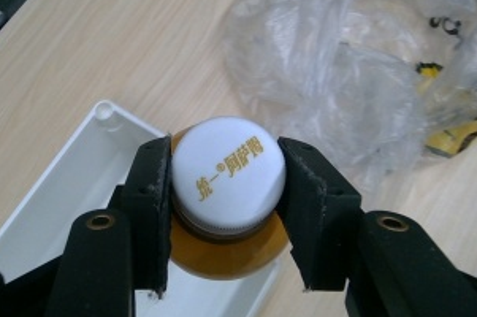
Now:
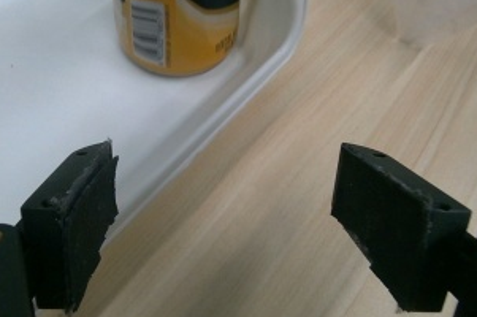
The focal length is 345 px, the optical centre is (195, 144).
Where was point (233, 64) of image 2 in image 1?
hidden
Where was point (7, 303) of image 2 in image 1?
on the gripper
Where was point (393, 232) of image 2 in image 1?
on the gripper
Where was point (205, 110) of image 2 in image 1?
[238, 293]
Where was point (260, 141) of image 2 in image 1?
[268, 305]
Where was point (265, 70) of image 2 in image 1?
[265, 288]
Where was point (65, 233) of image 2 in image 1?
on the gripper
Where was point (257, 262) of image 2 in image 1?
out of view
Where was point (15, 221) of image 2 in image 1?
out of view
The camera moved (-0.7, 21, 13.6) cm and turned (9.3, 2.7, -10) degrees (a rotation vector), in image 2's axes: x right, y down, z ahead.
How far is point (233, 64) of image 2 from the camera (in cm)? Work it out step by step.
In image 1: hidden, so can't triangulate
Depth ≈ 17.3 cm
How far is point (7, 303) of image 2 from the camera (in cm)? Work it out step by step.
In image 1: it moves with the camera, so can't triangulate
Depth ≈ 5.0 cm
